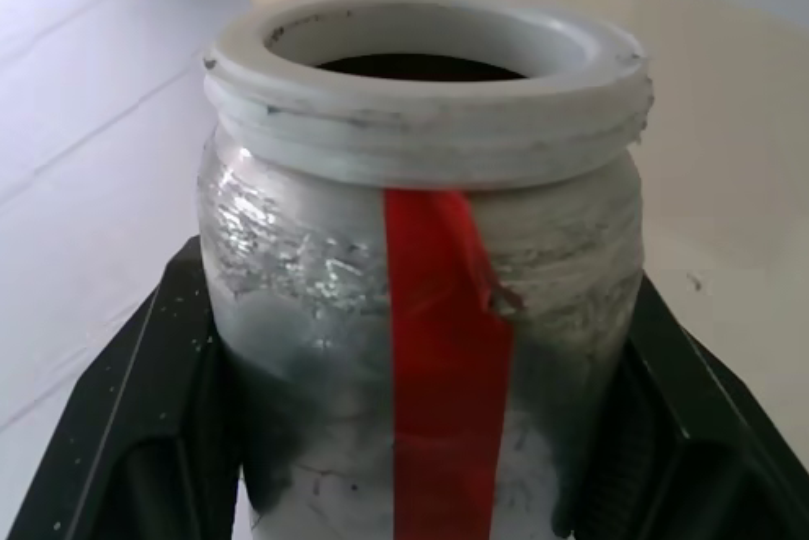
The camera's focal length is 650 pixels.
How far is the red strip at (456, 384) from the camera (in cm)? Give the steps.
Actual size ~ 1.0 cm
Endpoints: (395, 386), (508, 384)
Apparent size = sqrt((508 - 395)**2 + (386 - 384)**2) = 113 px
Distance from the camera = focal length * actual size / apparent size = 650 * 1.0 / 113 = 5.8 cm
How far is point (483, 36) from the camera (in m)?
0.072
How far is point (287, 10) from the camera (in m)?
0.068
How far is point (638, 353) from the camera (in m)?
0.064
